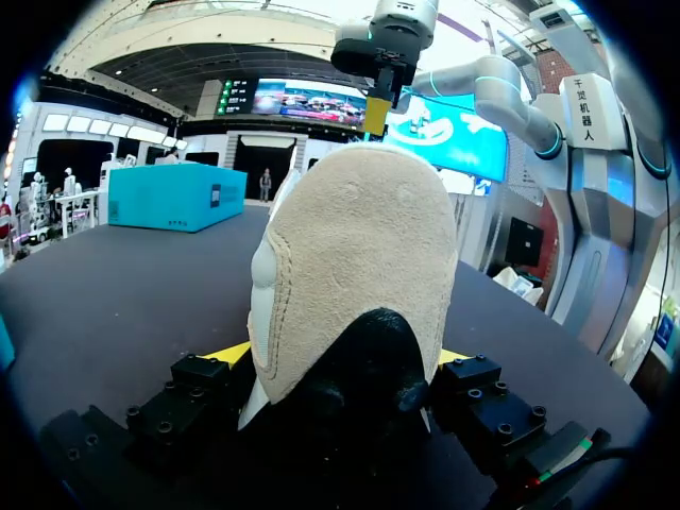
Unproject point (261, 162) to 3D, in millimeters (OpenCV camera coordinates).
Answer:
(-1845, -2380, 4861)

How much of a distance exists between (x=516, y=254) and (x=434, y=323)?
198.7 centimetres

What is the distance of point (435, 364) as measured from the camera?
71 mm

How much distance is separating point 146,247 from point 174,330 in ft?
0.81

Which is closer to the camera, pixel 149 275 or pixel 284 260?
pixel 284 260

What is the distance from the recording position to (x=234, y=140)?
494.0 centimetres

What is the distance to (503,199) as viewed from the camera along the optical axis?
140.5cm

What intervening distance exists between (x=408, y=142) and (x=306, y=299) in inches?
63.66

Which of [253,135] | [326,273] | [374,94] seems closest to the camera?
[326,273]

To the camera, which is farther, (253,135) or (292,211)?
(253,135)

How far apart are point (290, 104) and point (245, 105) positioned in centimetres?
126.4

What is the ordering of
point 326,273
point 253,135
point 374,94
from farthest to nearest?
point 253,135 > point 374,94 > point 326,273

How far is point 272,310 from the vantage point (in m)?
0.06

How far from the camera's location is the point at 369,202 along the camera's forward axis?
56mm

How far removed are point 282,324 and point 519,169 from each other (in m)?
2.52

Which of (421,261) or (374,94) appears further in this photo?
(374,94)

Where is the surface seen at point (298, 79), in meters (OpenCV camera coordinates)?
(-1.071, -4.841, 4.498)

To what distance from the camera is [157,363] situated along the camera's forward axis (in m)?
0.10

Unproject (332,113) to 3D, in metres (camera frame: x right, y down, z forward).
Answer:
(-0.157, -3.798, 4.914)

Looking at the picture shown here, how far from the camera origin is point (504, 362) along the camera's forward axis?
149 millimetres

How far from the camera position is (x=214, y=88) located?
172.97 inches

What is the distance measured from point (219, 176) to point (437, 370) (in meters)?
0.55

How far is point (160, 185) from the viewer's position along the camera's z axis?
33.7cm
